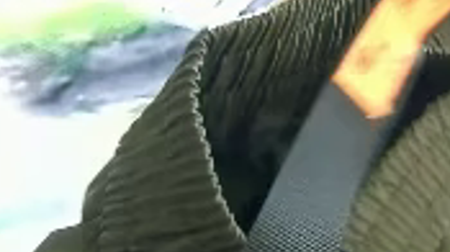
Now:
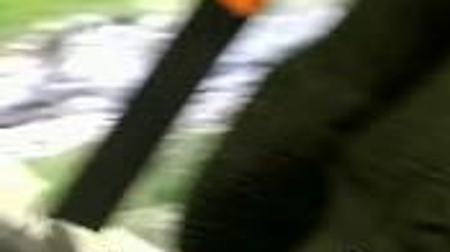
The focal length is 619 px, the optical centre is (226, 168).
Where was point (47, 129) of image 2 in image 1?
out of view
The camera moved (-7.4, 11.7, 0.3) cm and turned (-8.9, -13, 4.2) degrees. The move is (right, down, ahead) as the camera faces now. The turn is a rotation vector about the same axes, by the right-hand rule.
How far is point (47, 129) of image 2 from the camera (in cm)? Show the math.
Match in image 1: out of view, so can't triangulate
Depth by eye ≈ 26.5 cm
